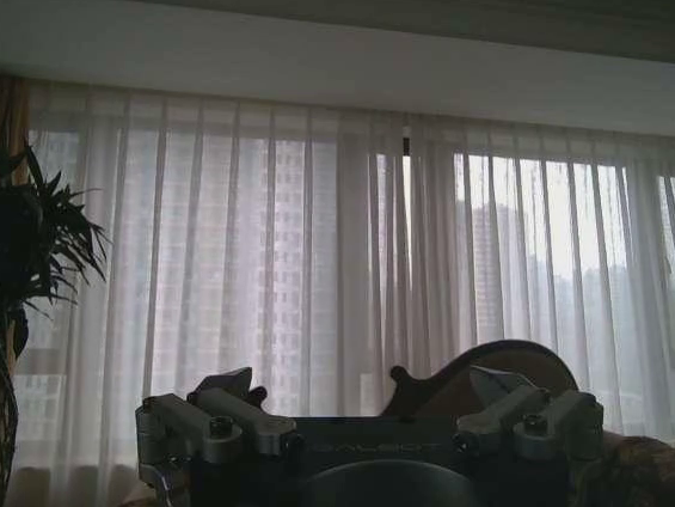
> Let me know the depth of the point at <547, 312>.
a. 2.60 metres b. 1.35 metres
a
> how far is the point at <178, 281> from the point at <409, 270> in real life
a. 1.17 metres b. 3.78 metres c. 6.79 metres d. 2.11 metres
a
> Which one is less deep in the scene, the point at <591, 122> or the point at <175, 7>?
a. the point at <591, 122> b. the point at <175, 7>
b
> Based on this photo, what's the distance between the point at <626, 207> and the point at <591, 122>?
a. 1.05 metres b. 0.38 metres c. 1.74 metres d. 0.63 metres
d
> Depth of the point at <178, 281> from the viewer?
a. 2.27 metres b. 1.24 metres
a
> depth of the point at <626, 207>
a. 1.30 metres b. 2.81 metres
b
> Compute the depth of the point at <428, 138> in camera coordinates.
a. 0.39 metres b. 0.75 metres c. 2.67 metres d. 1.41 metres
c
